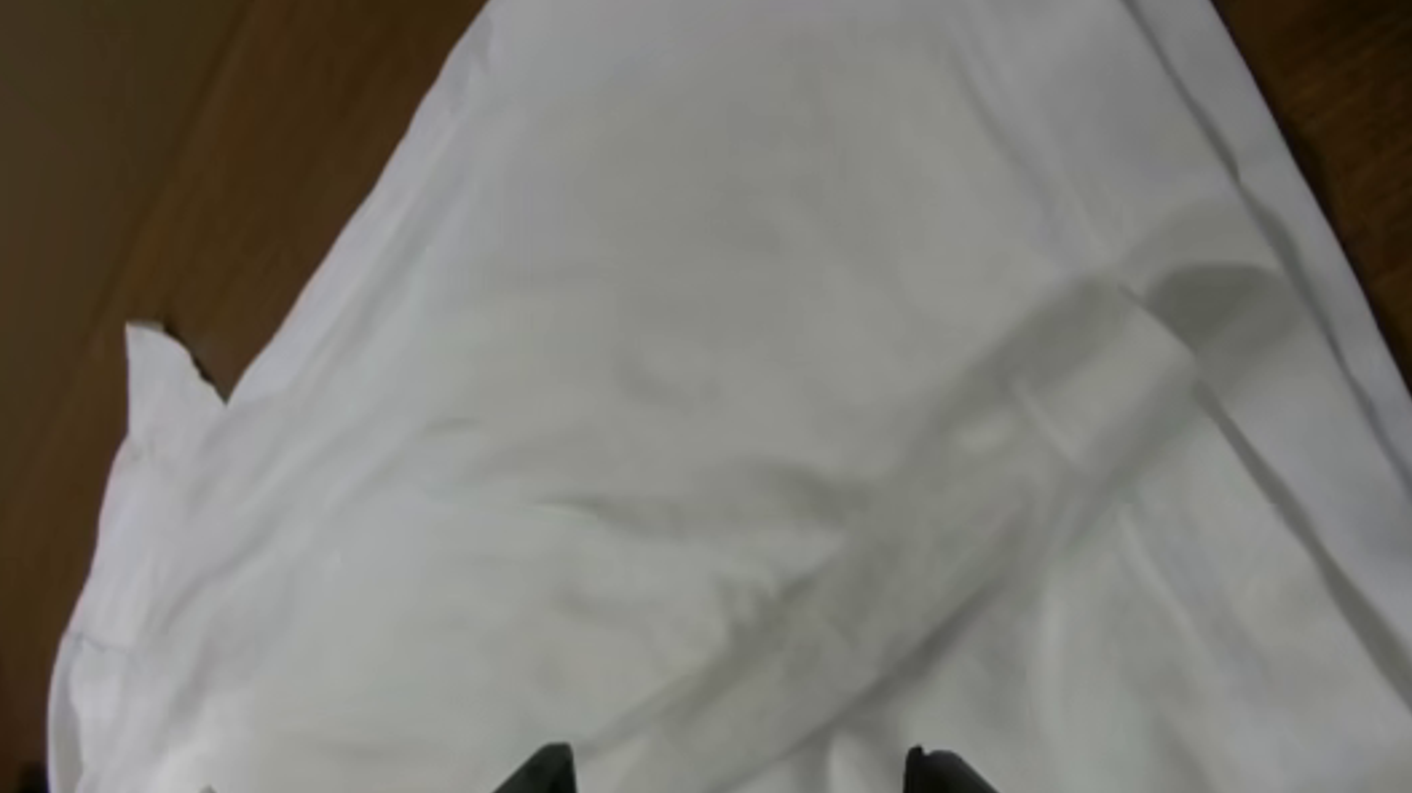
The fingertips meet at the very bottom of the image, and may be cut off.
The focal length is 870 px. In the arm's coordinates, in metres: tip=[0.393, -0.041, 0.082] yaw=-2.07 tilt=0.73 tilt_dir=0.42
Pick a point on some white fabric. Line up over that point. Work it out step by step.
White fabric: at (813, 427)
Where the gripper would land: (1042, 642)
Offset right in the picture ≈ -0.054 m
Offset up in the picture ≈ 0.043 m
Picture right, in the arm's axes = (cos(yaw), sin(yaw)) = (cos(-2.07), sin(-2.07)) = (-0.479, -0.878)
Picture up, in the arm's axes = (-sin(yaw), cos(yaw)) = (0.878, -0.479)
Move = offset right · picture right + offset up · picture up = -0.054 · (-0.479, -0.878) + 0.043 · (0.878, -0.479) = (0.064, 0.027) m
Goal = tip + move = (0.393, -0.041) + (0.064, 0.027) = (0.457, -0.014) m
Distance to move = √(0.064² + 0.027²) = 0.069 m
Lined up to begin with (within 0.02 m)? 0.069 ≥ 0.02, so no
